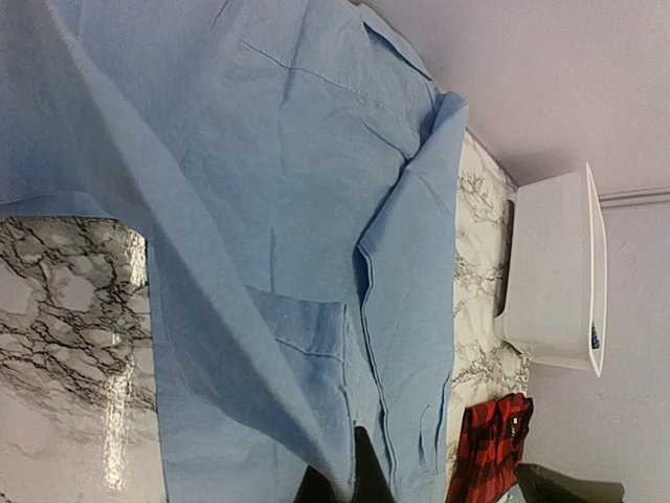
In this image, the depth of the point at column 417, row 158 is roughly 36.8 cm.
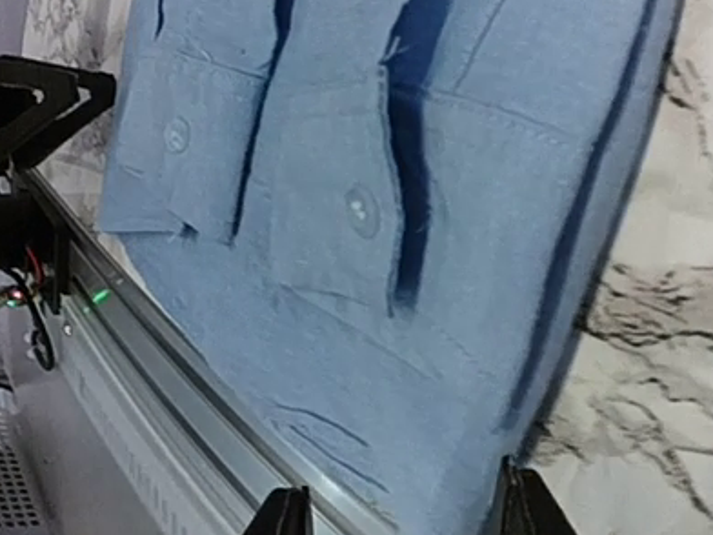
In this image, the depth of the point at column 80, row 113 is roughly 30.7 cm.
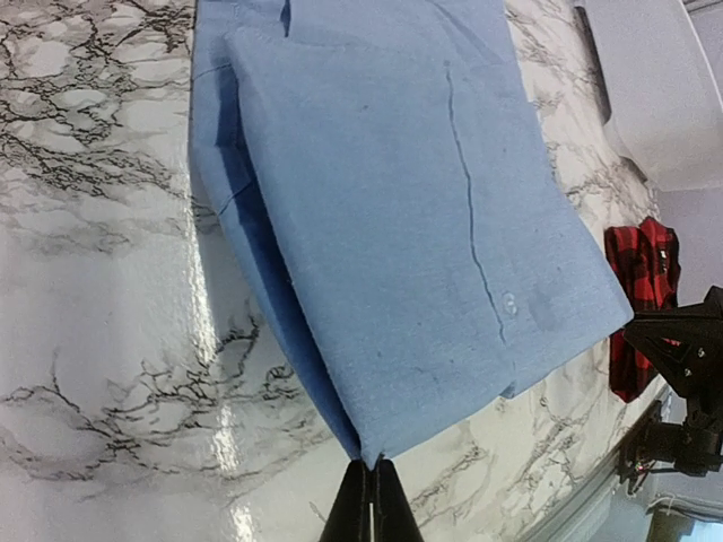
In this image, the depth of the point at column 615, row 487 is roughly 40.4 cm.
